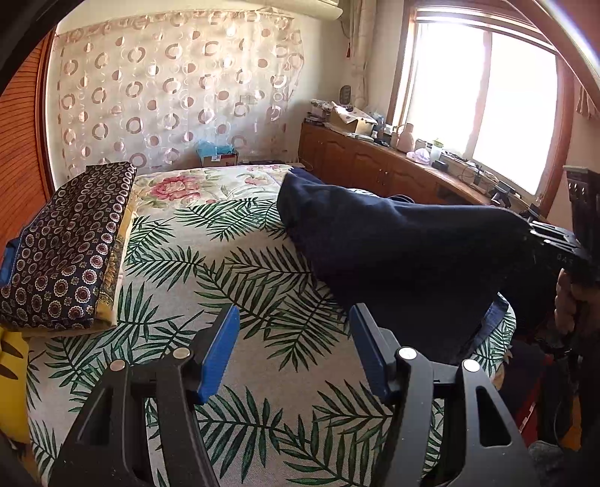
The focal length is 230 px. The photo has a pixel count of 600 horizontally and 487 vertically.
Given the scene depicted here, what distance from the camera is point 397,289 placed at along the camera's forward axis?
0.702ft

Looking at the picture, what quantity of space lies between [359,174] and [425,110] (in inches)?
32.59

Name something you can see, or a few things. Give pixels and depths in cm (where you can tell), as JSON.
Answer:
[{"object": "palm-leaf bedspread", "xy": [210, 270], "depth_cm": 26.2}, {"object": "navy garment", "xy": [394, 255]}, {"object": "bright window", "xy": [488, 101]}, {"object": "folded dark patterned cloth", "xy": [71, 240]}, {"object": "circle-print curtain", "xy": [169, 86], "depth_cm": 128.5}]

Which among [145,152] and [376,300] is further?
[145,152]

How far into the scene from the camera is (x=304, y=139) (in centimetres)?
207.9

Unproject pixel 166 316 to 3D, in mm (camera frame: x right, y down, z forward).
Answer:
(-127, 63, 202)

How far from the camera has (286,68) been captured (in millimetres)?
1608

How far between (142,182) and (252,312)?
1.22 metres

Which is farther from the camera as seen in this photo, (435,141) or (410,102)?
(410,102)

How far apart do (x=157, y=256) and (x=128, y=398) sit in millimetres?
252

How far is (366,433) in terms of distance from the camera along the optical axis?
139 millimetres

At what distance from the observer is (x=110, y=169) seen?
0.28 m

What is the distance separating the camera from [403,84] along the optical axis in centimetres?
141.7

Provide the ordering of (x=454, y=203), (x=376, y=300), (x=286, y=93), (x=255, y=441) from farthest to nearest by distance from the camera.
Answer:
(x=286, y=93) > (x=454, y=203) > (x=376, y=300) > (x=255, y=441)

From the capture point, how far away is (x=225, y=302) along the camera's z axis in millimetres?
229

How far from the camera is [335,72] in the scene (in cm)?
182.0

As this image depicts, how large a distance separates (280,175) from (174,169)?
3.487 feet

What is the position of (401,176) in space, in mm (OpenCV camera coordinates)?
(686, -491, 1322)
